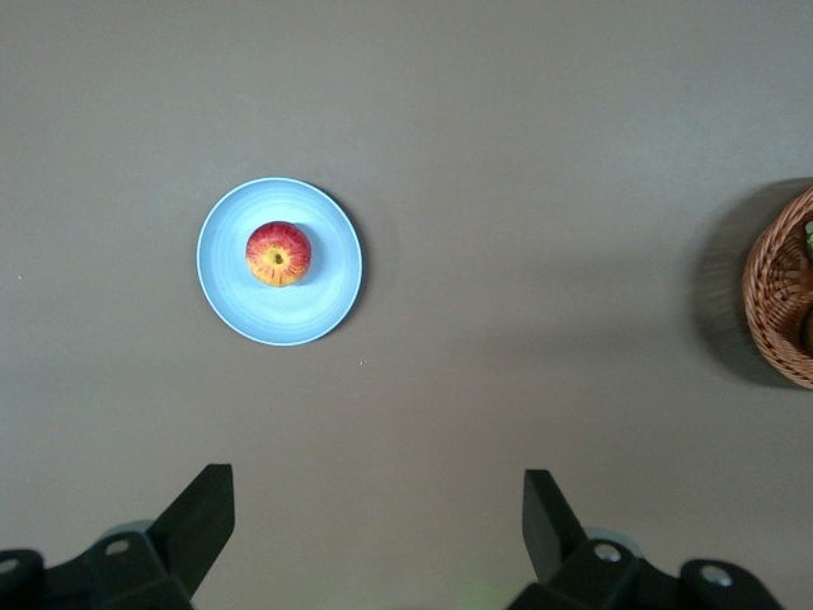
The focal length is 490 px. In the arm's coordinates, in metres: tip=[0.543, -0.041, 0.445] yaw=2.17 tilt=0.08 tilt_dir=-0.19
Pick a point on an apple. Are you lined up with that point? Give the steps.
Apple: pixel (277, 248)
Where the gripper would land: (422, 308)
Offset right in the image ≈ -0.154 m
Offset up in the image ≈ 0.078 m
Image right, in the arm's axes = (cos(yaw), sin(yaw)) = (cos(2.17), sin(2.17)) = (-0.564, 0.826)
Image up, in the arm's axes = (-sin(yaw), cos(yaw)) = (-0.826, -0.564)
Move = offset right × image right + offset up × image up = -0.154 × (-0.564, 0.826) + 0.078 × (-0.826, -0.564) = (0.022, -0.171) m
Goal = tip + move = (0.543, -0.041) + (0.022, -0.171) = (0.565, -0.212) m
Distance to move = √(0.022² + (-0.171)²) = 0.172 m
Lined up (within 0.02 m)? 0.172 ≥ 0.02, so no
